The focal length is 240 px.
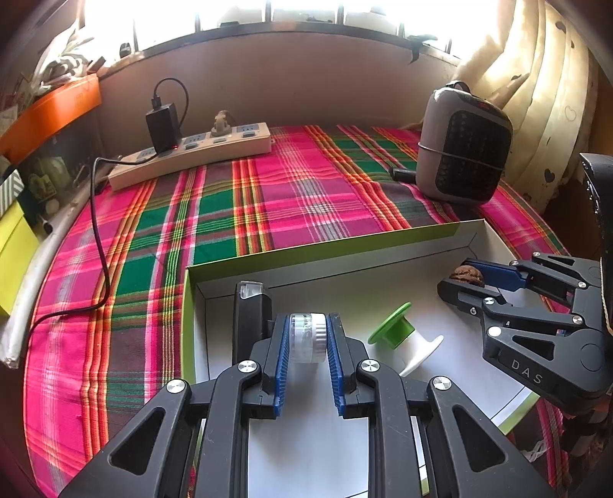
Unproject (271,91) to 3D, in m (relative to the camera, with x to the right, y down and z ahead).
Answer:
(-0.067, -0.328, 0.369)

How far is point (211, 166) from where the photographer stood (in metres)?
0.279

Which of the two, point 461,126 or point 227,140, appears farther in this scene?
point 227,140

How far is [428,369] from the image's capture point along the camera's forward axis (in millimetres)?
123

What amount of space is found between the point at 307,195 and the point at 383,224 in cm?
8.1

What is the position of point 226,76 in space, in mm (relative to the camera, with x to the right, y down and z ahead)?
(-152, -348, 328)

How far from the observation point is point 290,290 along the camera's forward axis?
158 millimetres

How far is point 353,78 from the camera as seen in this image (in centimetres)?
36.6

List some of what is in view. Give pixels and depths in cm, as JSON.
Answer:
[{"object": "power strip", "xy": [192, 151], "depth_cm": 26.7}, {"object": "brown walnut", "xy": [469, 273], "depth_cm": 14.6}, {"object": "grey fan heater", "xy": [464, 149], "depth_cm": 18.4}, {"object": "white cap", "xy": [307, 339], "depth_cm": 11.0}]

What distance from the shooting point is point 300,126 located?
1.274ft

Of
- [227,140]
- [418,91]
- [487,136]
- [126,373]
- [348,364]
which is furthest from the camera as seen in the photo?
[418,91]

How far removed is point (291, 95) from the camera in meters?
0.382

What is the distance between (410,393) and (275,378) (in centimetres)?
4.8

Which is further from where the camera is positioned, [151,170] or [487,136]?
[151,170]

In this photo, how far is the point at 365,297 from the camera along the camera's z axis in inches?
6.15

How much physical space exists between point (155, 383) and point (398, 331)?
0.490 feet

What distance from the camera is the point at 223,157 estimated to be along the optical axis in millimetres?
286

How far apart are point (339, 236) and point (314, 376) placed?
0.376 feet
